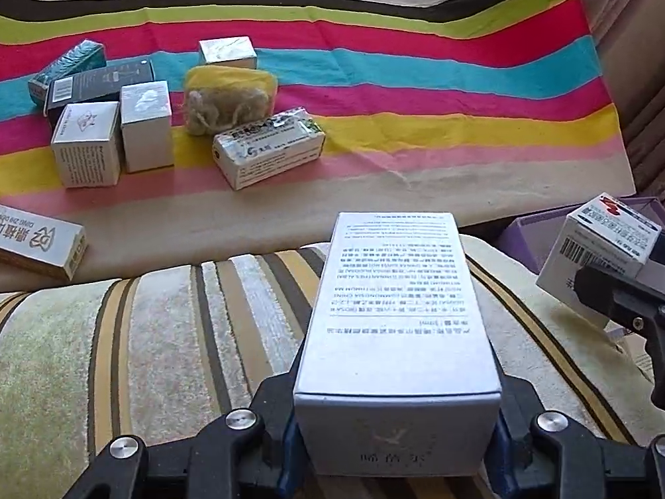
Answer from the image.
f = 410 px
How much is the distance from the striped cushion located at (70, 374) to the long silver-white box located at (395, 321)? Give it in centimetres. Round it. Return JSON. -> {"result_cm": 12}
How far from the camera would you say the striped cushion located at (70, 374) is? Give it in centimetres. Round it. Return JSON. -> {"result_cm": 10}
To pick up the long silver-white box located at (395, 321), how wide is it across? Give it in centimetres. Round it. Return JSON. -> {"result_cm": 4}
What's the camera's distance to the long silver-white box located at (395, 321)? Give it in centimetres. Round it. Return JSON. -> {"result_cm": 9}
